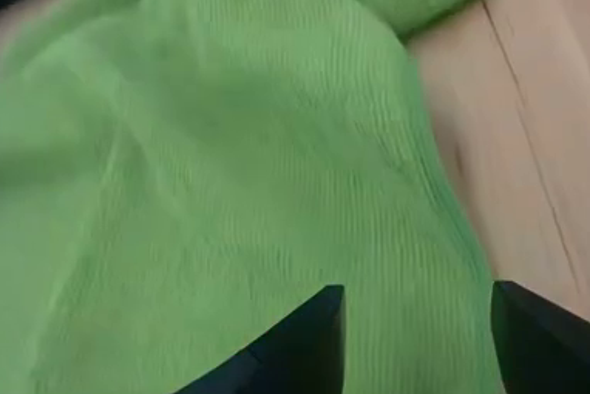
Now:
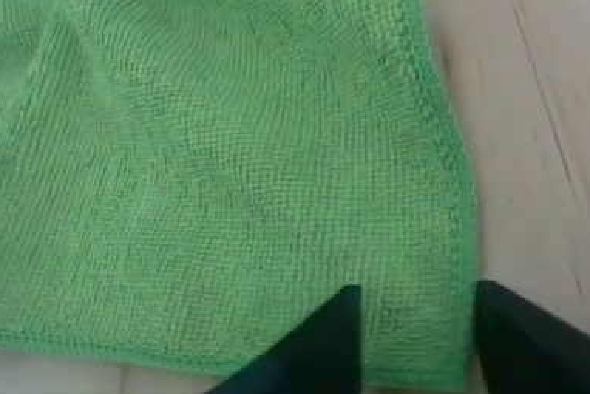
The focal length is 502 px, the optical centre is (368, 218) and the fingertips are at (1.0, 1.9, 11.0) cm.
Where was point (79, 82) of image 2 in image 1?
[145, 188]
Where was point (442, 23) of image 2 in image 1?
[456, 131]
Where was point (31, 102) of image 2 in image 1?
[107, 207]
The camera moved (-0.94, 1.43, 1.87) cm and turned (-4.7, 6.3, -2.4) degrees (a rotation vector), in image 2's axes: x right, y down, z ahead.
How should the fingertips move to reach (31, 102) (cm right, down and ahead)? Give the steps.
In image 1: (107, 207)
Lens distortion: small
Without the rotation = (107, 207) rotated by (4.7, -6.3, 2.4) degrees = (32, 150)
Shift in y = 150 - 102 = 48 px
Pixels from centre = 150 - 218 = -68 px
Depth = (focal length * move down - pixels from centre * move ahead) / shift = (502 * 1.43 - (-68) * 1.87) / 48 = (717.86 - (-127.16)) / 48 = 845.02 / 48 = 17.6 cm
Right of the camera ~ -12.0 cm
Down from the camera ~ -4.1 cm
From the fingertips = (right, down, depth) - fingertips = (-12.0, -4.1, 17.6) - (1.0, 1.9, 11.0) = (-13.0, -6.0, 6.6) cm
If I closed now, would that point be between the fingertips? no
